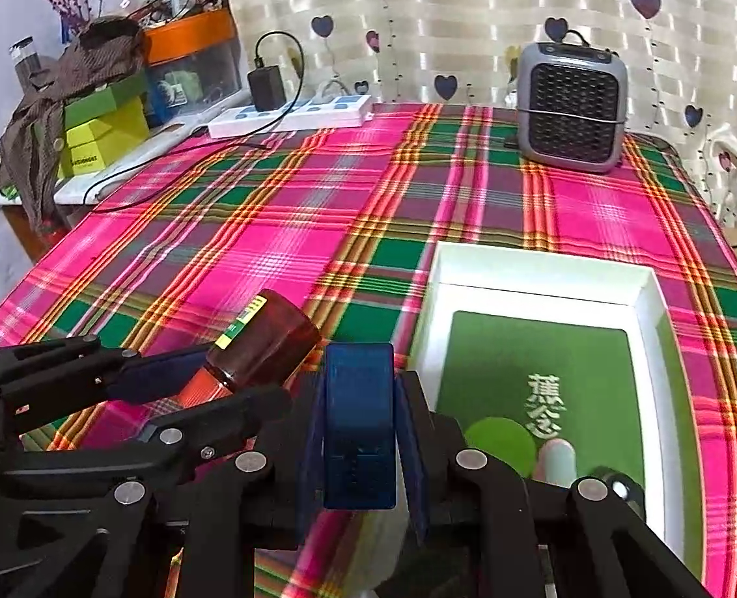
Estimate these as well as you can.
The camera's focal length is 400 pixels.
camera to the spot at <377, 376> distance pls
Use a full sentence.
The range from the camera to the spot at <377, 376> is 119 mm.

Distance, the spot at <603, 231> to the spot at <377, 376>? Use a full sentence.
The distance from the spot at <603, 231> to the spot at <377, 376> is 279 mm.

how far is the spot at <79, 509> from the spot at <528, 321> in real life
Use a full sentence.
The Euclidean distance from the spot at <528, 321> to the spot at <79, 509> measures 242 mm.

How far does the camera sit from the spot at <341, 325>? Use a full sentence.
The spot at <341, 325> has a depth from the camera of 257 mm.

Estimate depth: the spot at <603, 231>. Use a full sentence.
In this image, the depth of the spot at <603, 231> is roughly 298 mm.

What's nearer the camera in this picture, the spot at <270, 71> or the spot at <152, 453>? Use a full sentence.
From the camera's viewpoint, the closer of the spot at <270, 71> and the spot at <152, 453> is the spot at <152, 453>.

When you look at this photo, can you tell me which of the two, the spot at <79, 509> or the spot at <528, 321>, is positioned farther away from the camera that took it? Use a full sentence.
Of the spot at <79, 509> and the spot at <528, 321>, the more remote from the camera is the spot at <528, 321>.

